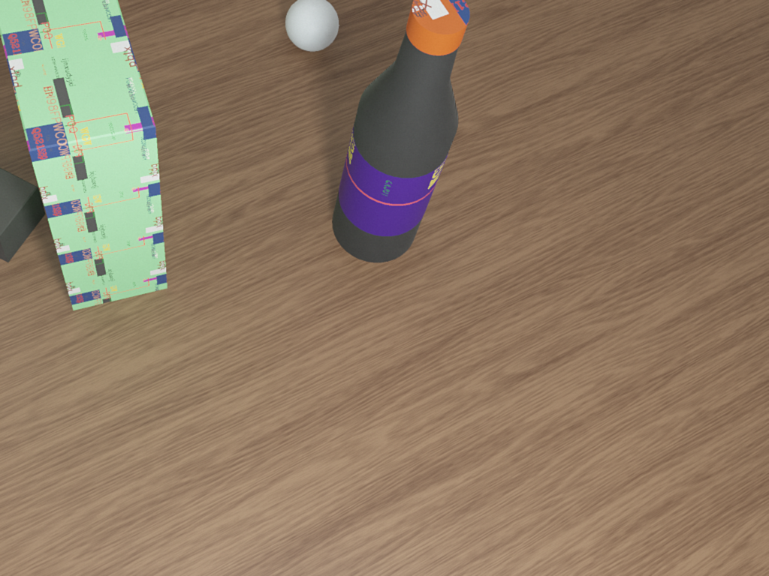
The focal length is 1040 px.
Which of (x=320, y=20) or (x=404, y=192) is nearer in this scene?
(x=404, y=192)

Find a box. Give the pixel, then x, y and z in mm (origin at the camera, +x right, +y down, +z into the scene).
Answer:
(88,144), at (-146, -71, 514)

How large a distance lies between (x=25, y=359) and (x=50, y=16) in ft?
0.746

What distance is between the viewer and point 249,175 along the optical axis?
0.739 meters

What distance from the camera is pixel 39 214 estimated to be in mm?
692

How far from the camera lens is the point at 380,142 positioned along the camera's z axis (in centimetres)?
59.9

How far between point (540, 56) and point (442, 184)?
14.9 centimetres

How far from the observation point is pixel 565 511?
2.203ft

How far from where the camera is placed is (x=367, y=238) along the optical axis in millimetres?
696

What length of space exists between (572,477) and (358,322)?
174 mm

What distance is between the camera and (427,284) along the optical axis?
0.725 meters

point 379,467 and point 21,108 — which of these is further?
point 379,467

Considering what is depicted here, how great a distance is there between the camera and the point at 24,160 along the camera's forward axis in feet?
2.349

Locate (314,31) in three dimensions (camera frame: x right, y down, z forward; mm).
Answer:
(-51, -187, 762)

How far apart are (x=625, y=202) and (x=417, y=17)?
0.309 m

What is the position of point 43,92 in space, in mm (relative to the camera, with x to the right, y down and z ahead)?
(-169, -97, 517)

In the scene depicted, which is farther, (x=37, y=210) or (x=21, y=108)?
(x=37, y=210)

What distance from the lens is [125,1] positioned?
2.576 feet
